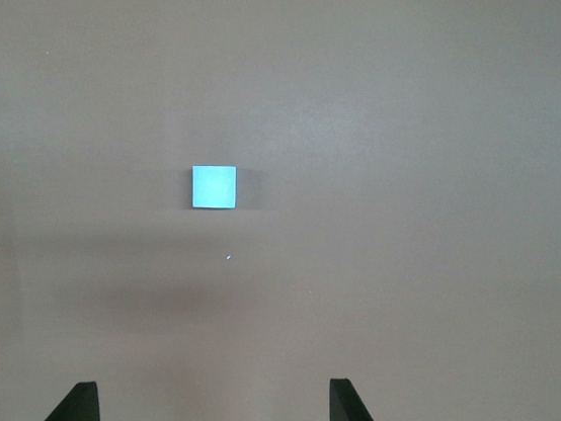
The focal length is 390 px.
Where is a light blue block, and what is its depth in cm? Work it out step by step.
Location: (214, 181)
Edge pixels: (192, 187), (235, 187)
Size in pixels = 235 - 192 = 43 px
Physical size ≈ 6.0 cm
Distance from the camera = focal length * physical size / size in pixels = 390 * 6.0 / 43 = 54.4 cm
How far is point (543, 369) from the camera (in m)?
0.665
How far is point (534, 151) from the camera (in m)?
0.600
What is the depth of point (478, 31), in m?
0.571
